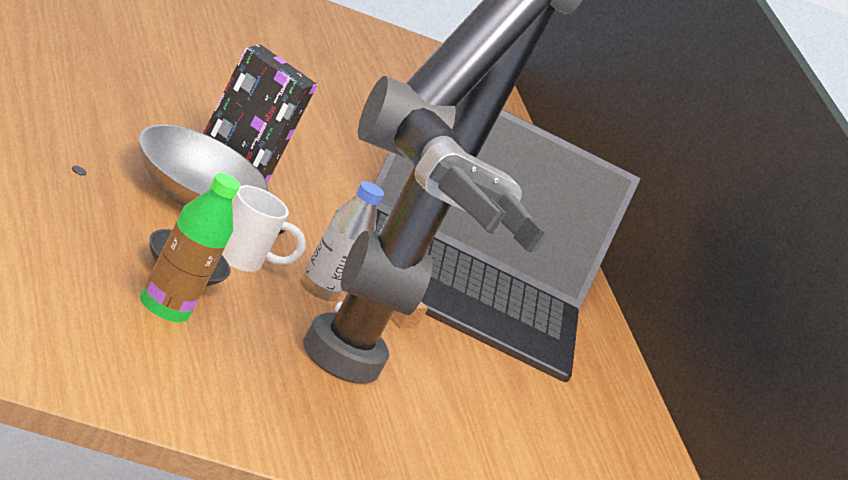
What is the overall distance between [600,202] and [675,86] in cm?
23.1

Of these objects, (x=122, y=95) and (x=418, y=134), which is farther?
(x=122, y=95)

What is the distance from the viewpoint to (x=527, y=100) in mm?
4203

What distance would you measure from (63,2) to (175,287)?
769 millimetres

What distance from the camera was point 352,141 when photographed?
3.783m

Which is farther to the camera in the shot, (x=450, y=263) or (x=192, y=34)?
(x=192, y=34)

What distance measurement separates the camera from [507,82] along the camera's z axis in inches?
120.14

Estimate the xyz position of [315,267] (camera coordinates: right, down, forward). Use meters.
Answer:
(-0.128, 0.032, 3.321)

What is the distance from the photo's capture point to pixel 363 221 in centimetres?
329.1

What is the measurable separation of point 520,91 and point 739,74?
0.673 meters

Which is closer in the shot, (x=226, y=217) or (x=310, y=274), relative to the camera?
(x=226, y=217)

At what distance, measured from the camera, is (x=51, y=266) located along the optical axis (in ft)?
10.133

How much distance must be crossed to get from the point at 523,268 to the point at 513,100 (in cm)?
63.4

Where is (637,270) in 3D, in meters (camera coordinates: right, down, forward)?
(0.282, 0.040, 3.707)

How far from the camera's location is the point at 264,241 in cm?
328.6

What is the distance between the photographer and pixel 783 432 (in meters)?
3.248

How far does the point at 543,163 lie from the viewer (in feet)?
11.926

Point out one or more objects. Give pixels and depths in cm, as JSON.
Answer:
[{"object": "mug", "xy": [259, 230], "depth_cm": 327.4}]
